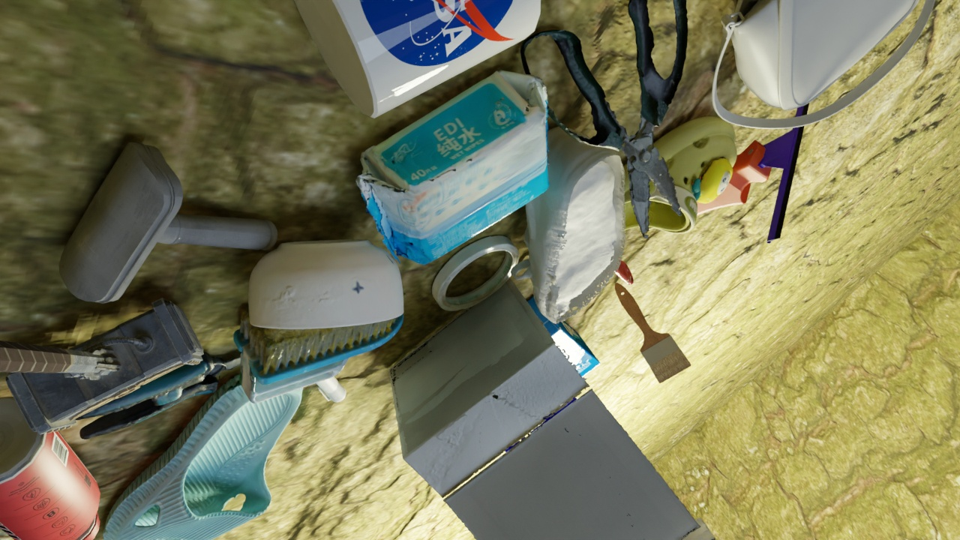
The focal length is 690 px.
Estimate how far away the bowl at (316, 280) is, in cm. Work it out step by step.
Edge pixels: (248, 288), (402, 281)
Physical size ≈ 10.5 cm
Size in pixels = √((402 - 248)² + (288 - 281)²) = 154 px
Depth = focal length × physical size / size in pixels = 690 × 10.5 / 154 = 47.0 cm
